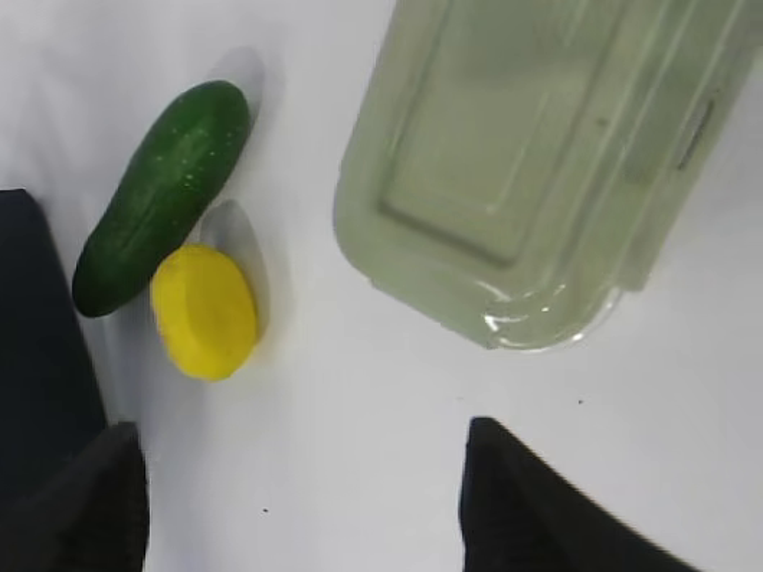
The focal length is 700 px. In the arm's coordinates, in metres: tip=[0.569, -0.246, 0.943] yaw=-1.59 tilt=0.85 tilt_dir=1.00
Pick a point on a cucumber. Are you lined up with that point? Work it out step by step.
Cucumber: at (161, 195)
Going straight down, the gripper lands at: (619, 387)
Gap right in the picture ≈ -0.202 m
Gap up in the picture ≈ 0.082 m
Picture right, in the arm's axes = (cos(yaw), sin(yaw)) = (cos(-1.59), sin(-1.59)) = (-0.019, -1.000)
Picture up, in the arm's axes = (-sin(yaw), cos(yaw)) = (1.000, -0.019)
Move = gap right × picture right + gap up × picture up = -0.202 × (-0.019, -1.000) + 0.082 × (1.000, -0.019) = (0.086, 0.200) m
Goal = tip + move = (0.569, -0.246) + (0.086, 0.200) = (0.655, -0.046) m
Length of the move = √(0.086² + 0.200²) = 0.218 m
Lined up (within 0.02 m)? 0.218 ≥ 0.02, so no
